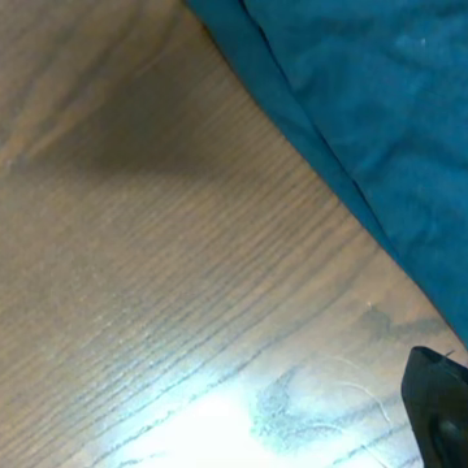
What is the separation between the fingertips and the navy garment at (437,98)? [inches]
8.6 inches

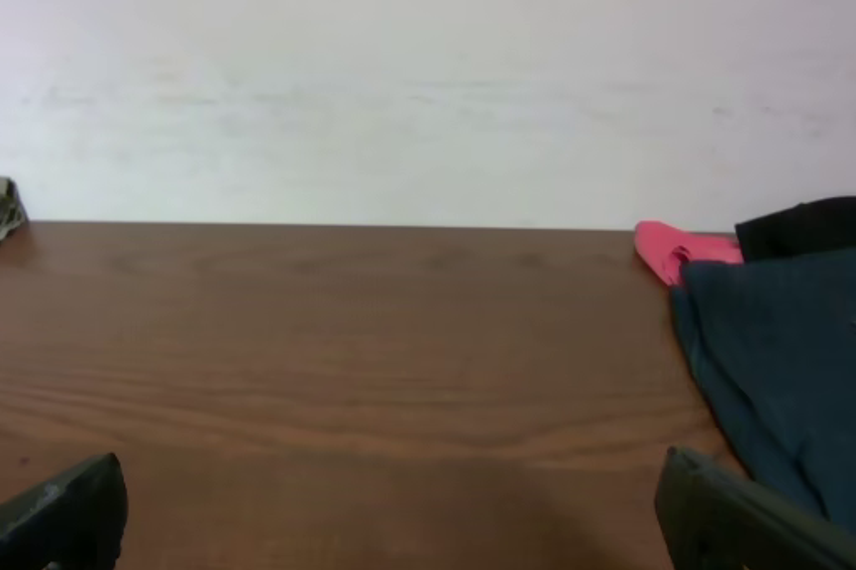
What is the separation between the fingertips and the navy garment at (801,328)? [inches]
15.6 inches

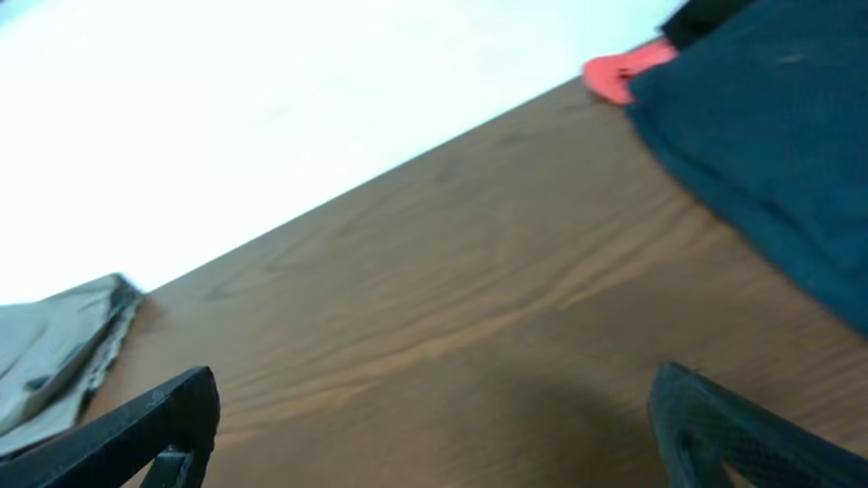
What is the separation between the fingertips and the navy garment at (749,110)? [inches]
13.6 inches

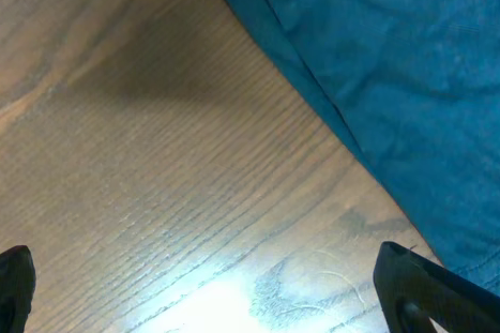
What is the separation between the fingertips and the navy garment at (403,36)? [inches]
8.6 inches

